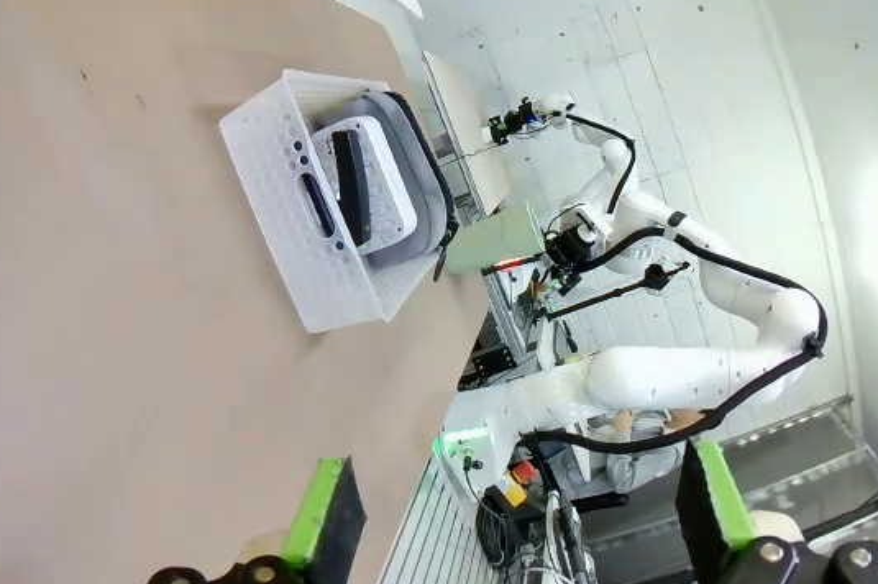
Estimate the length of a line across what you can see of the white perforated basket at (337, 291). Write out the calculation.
Real span ≈ 20.8 cm
Edge pixels: (292, 70), (365, 321)
Span in the image = sqrt((365 - 292)^2 + (321 - 70)^2) = 261 px
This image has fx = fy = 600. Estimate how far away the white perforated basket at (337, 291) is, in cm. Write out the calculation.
Depth = focal length * real span / span in the image = 600 * 20.8 / 261 = 47.8 cm
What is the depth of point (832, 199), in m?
3.135
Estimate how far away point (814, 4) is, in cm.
238.0
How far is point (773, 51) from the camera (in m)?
3.050
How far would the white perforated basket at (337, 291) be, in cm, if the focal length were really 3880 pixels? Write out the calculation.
Depth = focal length * real span / span in the image = 3880 * 20.8 / 261 = 309.2 cm
